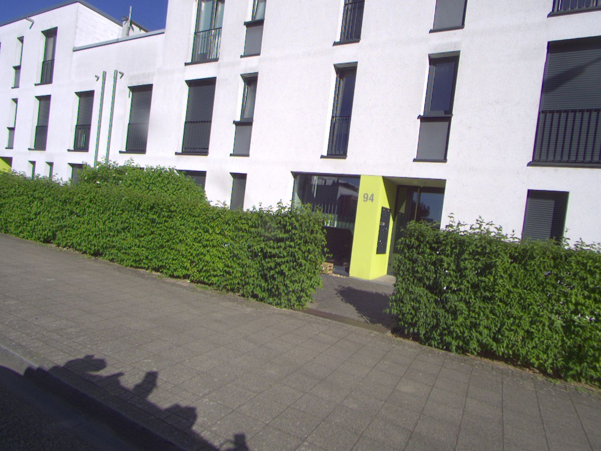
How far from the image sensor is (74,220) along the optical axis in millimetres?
8842

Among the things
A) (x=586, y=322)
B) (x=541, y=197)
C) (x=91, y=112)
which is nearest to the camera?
(x=586, y=322)

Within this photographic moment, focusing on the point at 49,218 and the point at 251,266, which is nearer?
the point at 251,266

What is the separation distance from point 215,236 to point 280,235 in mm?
1477

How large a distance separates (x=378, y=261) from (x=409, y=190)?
2.04 meters

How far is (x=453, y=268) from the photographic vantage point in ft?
14.9

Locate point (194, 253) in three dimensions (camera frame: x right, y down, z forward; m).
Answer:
(-1.92, 0.49, 6.78)

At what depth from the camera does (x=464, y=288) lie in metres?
4.42

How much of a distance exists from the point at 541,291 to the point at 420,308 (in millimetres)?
1378

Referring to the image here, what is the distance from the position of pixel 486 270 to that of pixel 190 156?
33.0 ft

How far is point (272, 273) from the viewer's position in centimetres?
566

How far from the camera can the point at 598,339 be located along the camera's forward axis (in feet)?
12.6

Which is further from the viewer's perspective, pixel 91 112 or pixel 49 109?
pixel 49 109

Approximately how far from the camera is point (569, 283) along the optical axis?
3.94 meters

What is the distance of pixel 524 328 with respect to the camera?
418cm

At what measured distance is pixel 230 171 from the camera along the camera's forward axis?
1126cm

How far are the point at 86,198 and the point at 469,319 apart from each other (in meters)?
7.92

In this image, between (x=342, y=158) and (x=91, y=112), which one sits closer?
(x=342, y=158)

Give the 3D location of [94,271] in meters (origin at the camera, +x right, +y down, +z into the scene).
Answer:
(-3.86, 0.83, 7.06)

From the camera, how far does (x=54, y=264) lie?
732cm

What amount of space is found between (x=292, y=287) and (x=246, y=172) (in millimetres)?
6000

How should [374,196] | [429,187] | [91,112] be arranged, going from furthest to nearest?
[91,112] > [429,187] > [374,196]

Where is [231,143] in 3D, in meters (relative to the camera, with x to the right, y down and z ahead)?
(-2.07, -2.38, 11.31)
